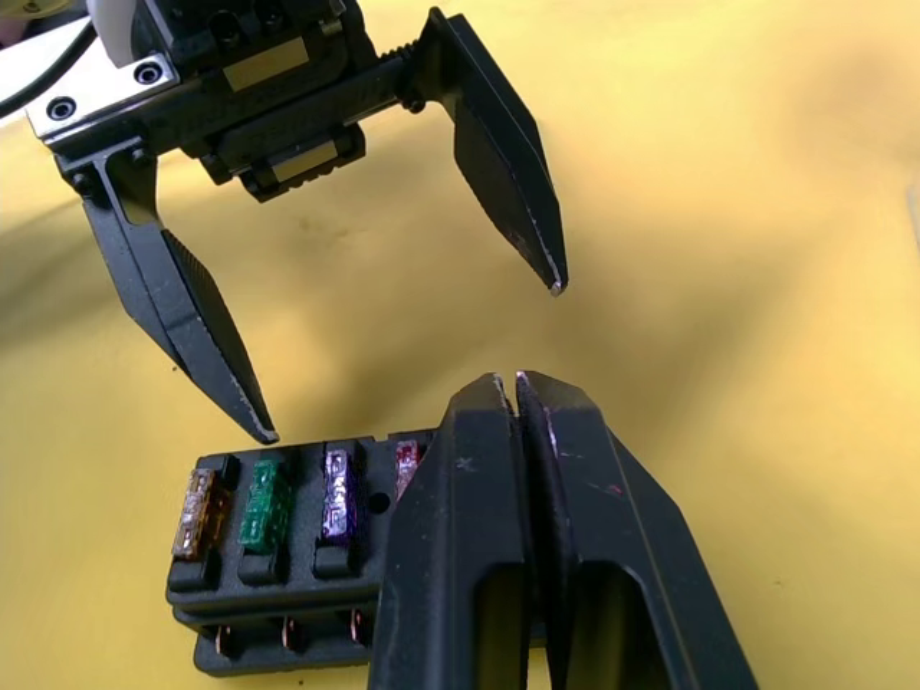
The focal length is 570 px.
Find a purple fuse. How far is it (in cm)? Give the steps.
Pixel: (339, 506)
Edge pixels: (339, 450), (339, 544)
Size in pixels = 544 − 450 = 94 px
True size ≈ 2.0 cm
Depth = focal length × true size ÷ size in pixels = 570 × 2.0 ÷ 94 = 12.1 cm
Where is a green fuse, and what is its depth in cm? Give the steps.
Pixel: (266, 513)
Edge pixels: (258, 554), (276, 465)
Size in pixels = √((276 − 258)² + (554 − 465)²) = 91 px
True size ≈ 1.9 cm
Depth = focal length × true size ÷ size in pixels = 570 × 1.9 ÷ 91 = 11.9 cm
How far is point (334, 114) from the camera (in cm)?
15.0
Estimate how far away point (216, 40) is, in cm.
12.3
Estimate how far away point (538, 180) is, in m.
0.135
